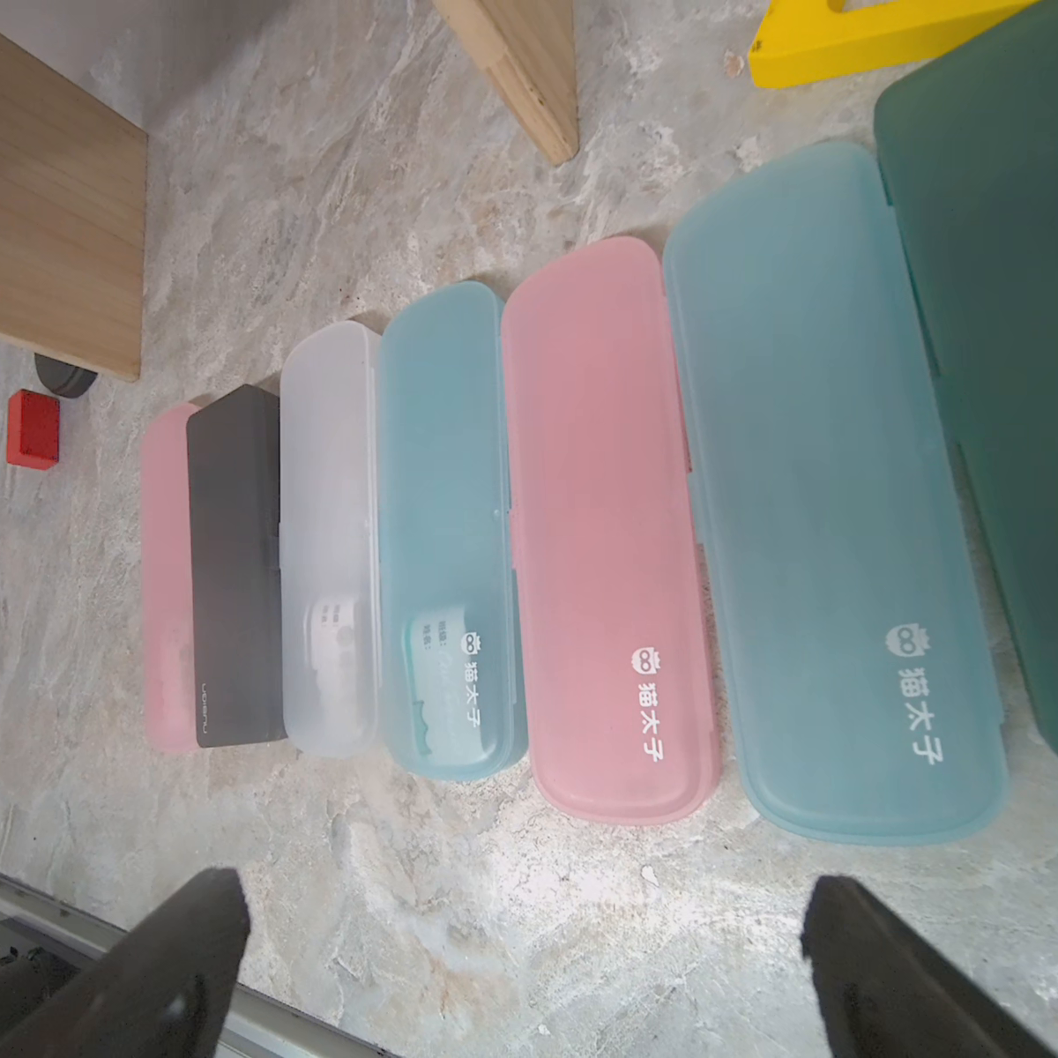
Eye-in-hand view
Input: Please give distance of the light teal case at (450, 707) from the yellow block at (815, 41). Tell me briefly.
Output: My estimate is 28.0 centimeters.
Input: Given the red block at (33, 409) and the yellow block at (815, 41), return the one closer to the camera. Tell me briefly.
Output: the yellow block
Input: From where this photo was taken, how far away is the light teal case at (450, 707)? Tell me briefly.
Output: About 27.3 centimeters.
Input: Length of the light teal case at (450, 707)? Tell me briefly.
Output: I'd guess 21.8 centimeters.
